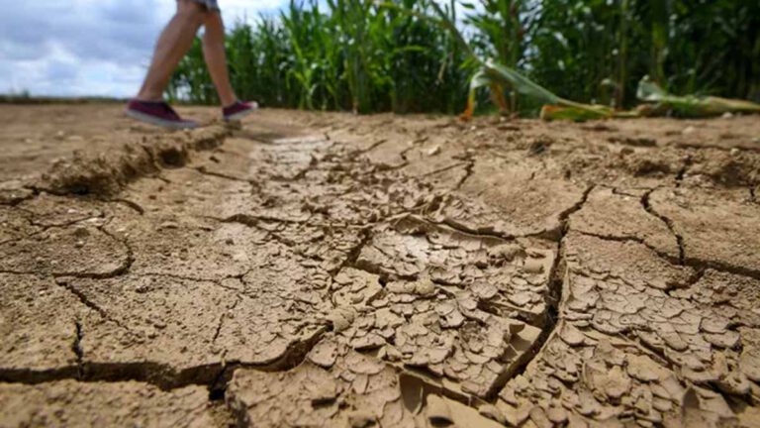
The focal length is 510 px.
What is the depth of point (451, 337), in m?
0.810
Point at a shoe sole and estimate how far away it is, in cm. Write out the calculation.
Position in the image: (159, 121)
Opposite edges: (127, 114), (197, 127)
Apparent span = sqrt((197 - 127)^2 + (127 - 114)^2) = 71 px
Actual span ≈ 26.3 cm
Depth = focal length * actual span / apparent span = 510 * 26.3 / 71 = 188.9 cm
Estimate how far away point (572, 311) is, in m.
0.853
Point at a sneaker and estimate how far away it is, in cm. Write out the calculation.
Position in the image: (157, 115)
Opposite edges: (127, 105), (197, 126)
Apparent span = sqrt((197 - 127)^2 + (126 - 105)^2) = 73 px
Actual span ≈ 27.2 cm
Depth = focal length * actual span / apparent span = 510 * 27.2 / 73 = 190.0 cm
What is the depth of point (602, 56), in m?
2.552
